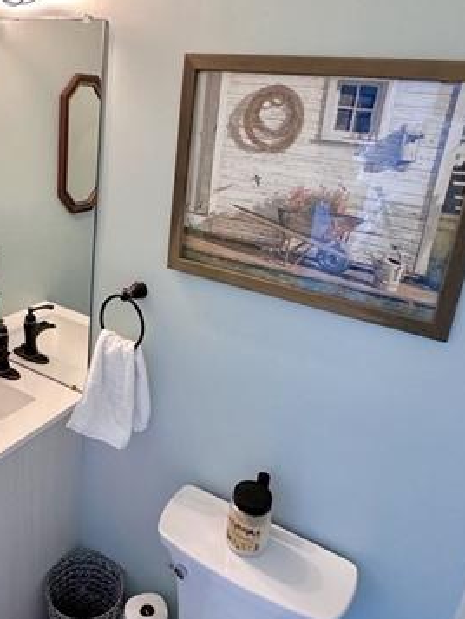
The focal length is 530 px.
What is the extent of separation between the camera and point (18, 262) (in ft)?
5.30

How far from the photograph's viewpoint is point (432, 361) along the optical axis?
1.17 m

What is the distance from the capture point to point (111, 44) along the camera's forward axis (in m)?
1.26

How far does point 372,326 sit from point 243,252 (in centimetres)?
32

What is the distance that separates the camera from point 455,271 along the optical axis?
109 cm

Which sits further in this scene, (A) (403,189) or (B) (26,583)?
(B) (26,583)

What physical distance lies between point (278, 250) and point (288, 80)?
0.36 m

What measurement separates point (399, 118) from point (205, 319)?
24.8 inches

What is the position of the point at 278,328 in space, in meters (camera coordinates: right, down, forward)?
(0.09, 0.04, 1.28)

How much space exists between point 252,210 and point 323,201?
0.16 metres

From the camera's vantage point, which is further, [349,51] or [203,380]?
[203,380]

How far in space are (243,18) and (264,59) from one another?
109 millimetres

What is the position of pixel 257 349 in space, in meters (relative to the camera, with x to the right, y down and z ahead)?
(0.05, 0.09, 1.32)

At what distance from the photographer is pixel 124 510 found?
66.7 inches

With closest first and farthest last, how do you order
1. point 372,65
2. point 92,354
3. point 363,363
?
point 372,65 < point 363,363 < point 92,354

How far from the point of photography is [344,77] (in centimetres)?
107

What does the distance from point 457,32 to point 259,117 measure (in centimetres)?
38

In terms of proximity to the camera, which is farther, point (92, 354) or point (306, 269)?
point (92, 354)

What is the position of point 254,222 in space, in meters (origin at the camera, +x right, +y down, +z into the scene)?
(0.04, -0.21, 1.23)

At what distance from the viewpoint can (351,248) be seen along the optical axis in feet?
3.81

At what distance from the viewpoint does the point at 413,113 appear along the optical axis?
1.04 metres

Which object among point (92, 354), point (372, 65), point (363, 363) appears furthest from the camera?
point (92, 354)

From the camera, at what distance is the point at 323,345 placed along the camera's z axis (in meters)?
1.25
